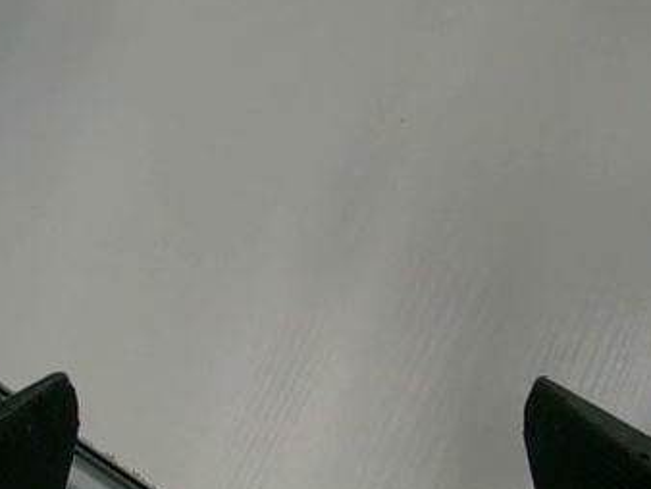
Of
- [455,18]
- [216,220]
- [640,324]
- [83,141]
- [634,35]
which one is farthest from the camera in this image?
[83,141]

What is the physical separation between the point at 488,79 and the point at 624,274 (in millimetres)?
102

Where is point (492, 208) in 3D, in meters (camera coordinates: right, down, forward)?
(0.070, -0.015, 0.319)

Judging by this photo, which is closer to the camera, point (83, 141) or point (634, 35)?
point (634, 35)

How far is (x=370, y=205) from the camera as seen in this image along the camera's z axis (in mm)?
344

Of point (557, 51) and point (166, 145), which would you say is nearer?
point (557, 51)

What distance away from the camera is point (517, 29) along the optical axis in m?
0.330

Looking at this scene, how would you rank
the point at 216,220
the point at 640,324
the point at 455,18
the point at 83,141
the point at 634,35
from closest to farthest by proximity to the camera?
1. the point at 640,324
2. the point at 634,35
3. the point at 455,18
4. the point at 216,220
5. the point at 83,141

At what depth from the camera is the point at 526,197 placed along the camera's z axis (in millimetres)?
314

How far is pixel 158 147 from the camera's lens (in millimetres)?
403

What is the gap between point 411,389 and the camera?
1.045 ft

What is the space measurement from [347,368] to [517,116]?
5.12 inches

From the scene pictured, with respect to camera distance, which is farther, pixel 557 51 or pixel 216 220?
pixel 216 220

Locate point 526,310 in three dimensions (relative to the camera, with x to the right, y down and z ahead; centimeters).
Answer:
(8.1, 2.7, 30.5)

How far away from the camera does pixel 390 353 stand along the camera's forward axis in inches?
12.82

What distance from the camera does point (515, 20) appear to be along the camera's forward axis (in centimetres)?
33.2

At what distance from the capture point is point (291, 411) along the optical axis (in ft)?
1.116

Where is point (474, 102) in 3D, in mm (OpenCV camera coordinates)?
(64, -61, 332)

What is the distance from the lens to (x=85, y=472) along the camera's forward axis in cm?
38.4

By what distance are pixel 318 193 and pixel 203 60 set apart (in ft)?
0.344

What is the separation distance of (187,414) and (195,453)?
19 mm

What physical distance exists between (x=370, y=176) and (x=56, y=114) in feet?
0.675

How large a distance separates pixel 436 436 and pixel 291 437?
0.068 m
